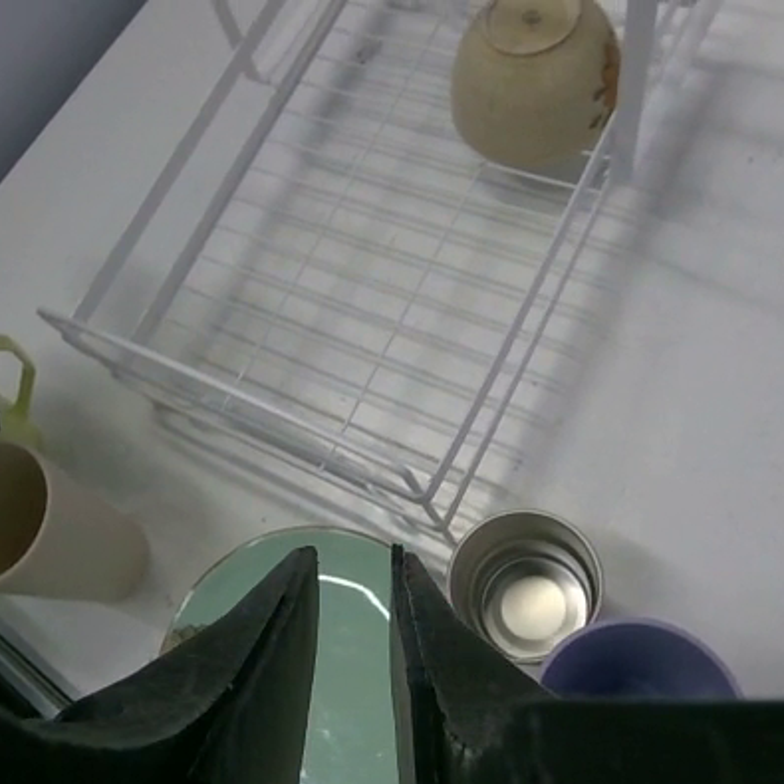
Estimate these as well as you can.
If I draw an arrow from the gripper to the small metal cup at (522, 580), does it point right or left? Answer: Right
Is it false that the cream bowl at (532, 80) sits left of the photo's centre? Answer: Yes
If the gripper visits the small metal cup at (522, 580) and then comes home, is the outward part of the trip rightward as seen from the wrist camera? Answer: Yes
Is nudging the lavender cup at (638, 655) to the right in the camera frame the way to close the gap between it and the gripper? Answer: No
